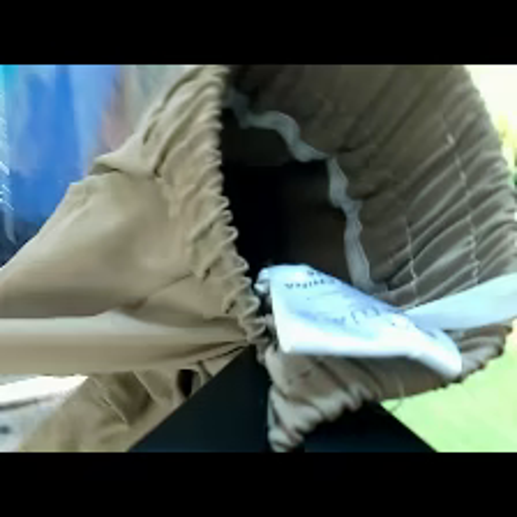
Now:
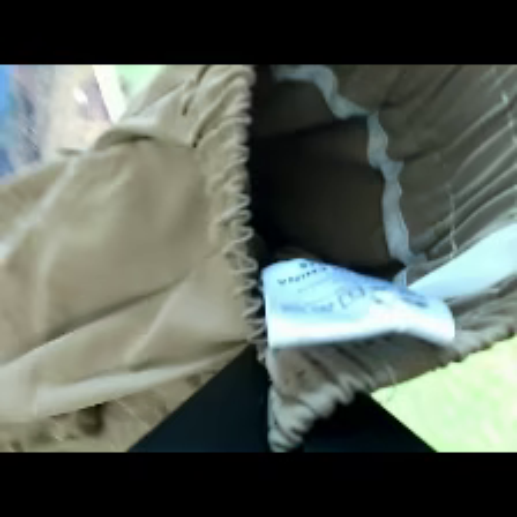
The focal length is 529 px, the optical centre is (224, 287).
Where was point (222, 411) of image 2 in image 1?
on the gripper
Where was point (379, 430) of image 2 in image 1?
on the gripper
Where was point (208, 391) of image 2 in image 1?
on the gripper
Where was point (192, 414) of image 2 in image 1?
on the gripper
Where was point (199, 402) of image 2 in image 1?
on the gripper
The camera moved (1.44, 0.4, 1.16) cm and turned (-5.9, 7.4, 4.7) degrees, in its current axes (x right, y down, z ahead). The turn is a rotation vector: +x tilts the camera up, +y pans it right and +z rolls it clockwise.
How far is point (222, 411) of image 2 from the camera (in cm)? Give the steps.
Same point in image 1: it moves with the camera, so can't triangulate
Depth by eye ≈ 11.3 cm
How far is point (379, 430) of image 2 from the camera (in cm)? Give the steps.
Same point in image 1: it moves with the camera, so can't triangulate
Depth by eye ≈ 10.4 cm
